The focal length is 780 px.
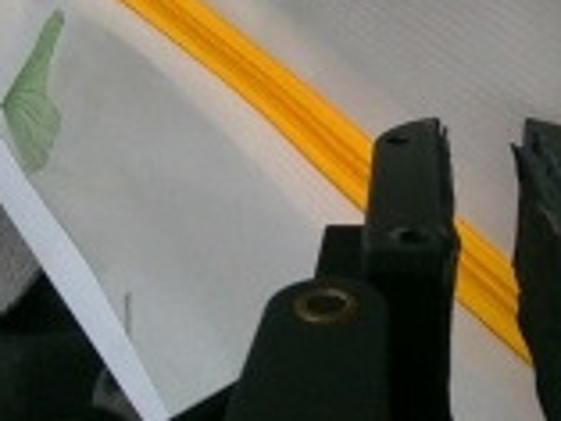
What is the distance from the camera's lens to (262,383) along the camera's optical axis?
0.061 metres

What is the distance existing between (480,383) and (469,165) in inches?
1.71

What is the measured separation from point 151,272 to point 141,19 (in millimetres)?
65

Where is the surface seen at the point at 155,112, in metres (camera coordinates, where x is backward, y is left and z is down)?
(-0.196, 0.030, -0.024)

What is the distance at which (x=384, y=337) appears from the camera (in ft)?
0.214

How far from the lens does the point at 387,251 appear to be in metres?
0.075

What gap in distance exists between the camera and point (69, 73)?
21.9 cm

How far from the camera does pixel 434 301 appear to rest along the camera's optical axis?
0.075 metres

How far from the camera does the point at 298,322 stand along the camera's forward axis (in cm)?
6.8

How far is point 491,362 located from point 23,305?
0.353 m

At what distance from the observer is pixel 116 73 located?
0.673 ft

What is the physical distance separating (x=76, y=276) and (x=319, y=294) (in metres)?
0.200

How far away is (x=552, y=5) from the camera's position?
15.0 cm

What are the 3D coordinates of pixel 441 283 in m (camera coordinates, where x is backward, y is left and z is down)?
(-0.075, -0.016, 0.007)

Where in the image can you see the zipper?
(237, 73)
